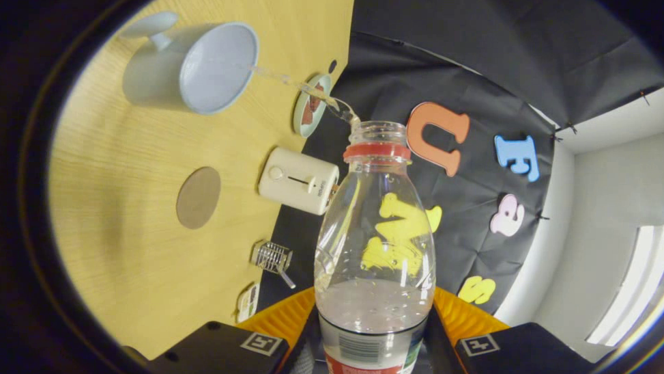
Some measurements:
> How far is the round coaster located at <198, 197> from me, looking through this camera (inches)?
11.4 inches
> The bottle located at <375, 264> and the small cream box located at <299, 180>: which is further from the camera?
the small cream box
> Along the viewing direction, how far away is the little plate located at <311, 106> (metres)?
0.587 metres
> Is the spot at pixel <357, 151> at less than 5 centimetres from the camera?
no
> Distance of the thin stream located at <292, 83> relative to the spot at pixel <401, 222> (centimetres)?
45.4 centimetres
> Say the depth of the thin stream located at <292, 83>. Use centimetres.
43.3 centimetres
